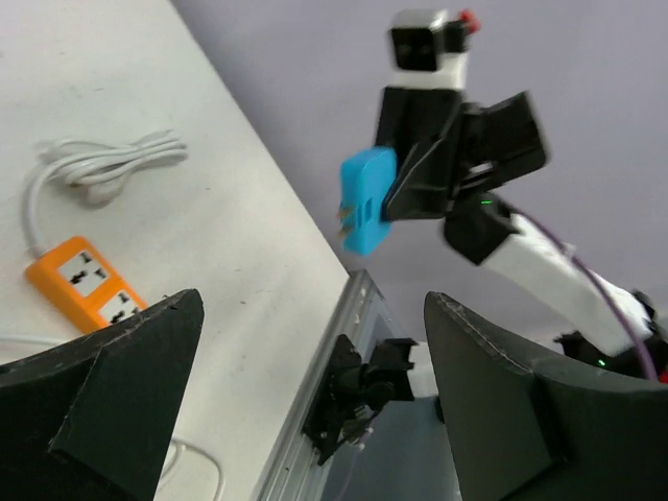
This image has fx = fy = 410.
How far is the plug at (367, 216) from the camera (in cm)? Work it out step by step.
Actual span ≈ 6.8 cm
Edge pixels: (366, 255), (369, 149)
Span in pixels = √((369 - 366)² + (255 - 149)²) = 106 px
Distance = focal length · actual span / span in pixels = 410 · 6.8 / 106 = 26.3 cm
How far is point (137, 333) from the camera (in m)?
0.102
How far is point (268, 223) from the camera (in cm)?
66.6
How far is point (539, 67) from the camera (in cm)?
58.7
